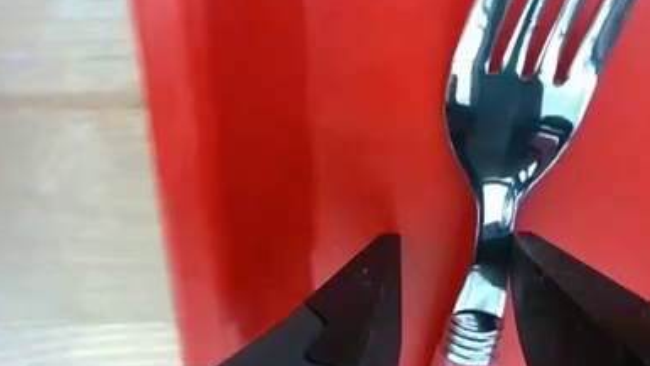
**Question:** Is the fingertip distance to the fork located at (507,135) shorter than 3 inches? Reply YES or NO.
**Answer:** YES

